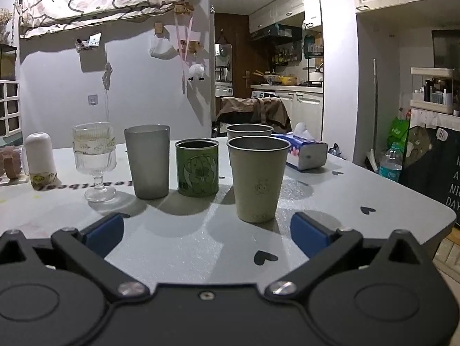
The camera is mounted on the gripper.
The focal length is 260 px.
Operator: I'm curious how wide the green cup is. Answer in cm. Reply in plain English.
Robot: In reality, the green cup is 6.6 cm wide.
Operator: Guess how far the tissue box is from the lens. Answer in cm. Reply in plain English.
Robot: The camera is separated from the tissue box by 51.1 cm.
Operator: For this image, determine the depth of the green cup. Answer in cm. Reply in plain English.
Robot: The z-distance from the camera to the green cup is 40.0 cm.
